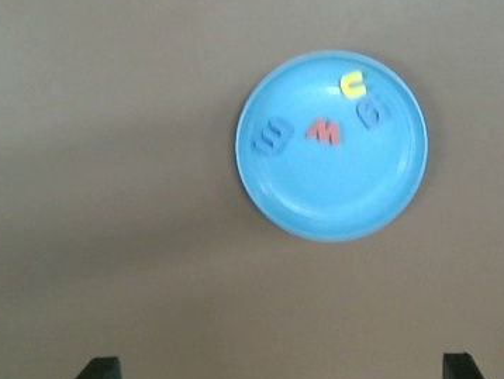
Operator: tcp to the blue plate @ (331, 137) along the approach axis, how far
Robot: Roughly 42.3 centimetres.
Operator: Where do I need to move, side to side and up and down, to be pointing at the blue plate @ (331, 137)?
Robot: 2.7 centimetres right; 4.0 centimetres up.
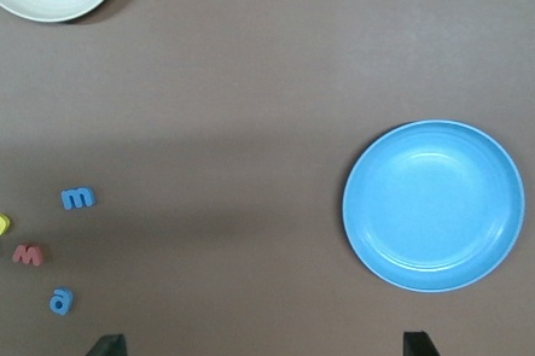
Operator: tcp to the blue plate @ (432, 198) along the approach axis, how far
Robot: Roughly 37.2 centimetres.
